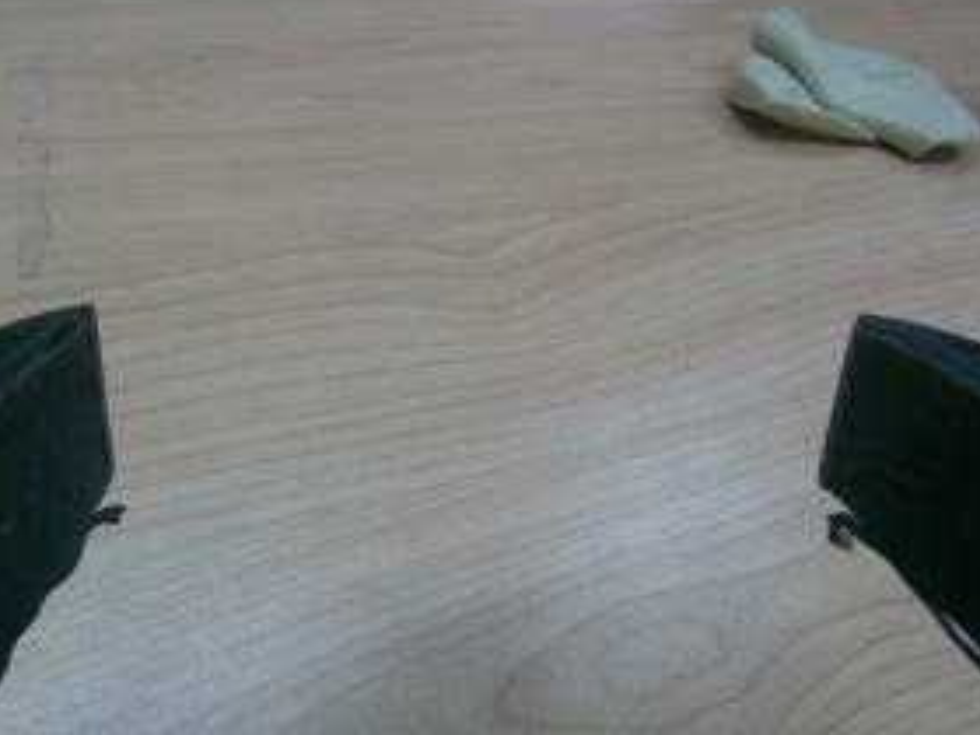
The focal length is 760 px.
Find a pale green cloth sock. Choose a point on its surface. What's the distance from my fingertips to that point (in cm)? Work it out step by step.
Where the fingertips would meet: at (460, 366), depth ≈ 11.4 cm
Pale green cloth sock: at (845, 92), depth ≈ 29.6 cm
Forward = object depth - fingertip depth = 29.6 - 11.4 = 18.2 cm
Right of the fingertips ≈ 16.6 cm
Down from the fingertips ≈ -9.5 cm
Distance = √(forward² + right² + down²) = √(18.2² + 16.6² + (-9.5)²) = 26.4 cm
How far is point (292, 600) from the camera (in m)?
0.139
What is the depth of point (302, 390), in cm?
18.0
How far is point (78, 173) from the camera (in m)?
0.249
